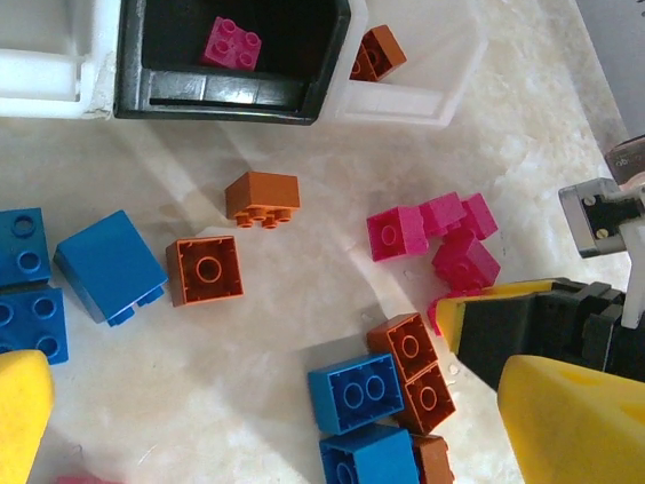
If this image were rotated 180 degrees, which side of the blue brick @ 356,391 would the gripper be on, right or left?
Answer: right
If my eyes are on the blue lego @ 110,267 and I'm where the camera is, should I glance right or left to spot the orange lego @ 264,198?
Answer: right
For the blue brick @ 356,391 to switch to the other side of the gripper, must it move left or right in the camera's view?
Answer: left
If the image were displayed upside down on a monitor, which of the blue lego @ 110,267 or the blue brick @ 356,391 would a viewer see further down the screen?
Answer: the blue lego
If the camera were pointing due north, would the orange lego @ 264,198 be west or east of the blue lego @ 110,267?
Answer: east
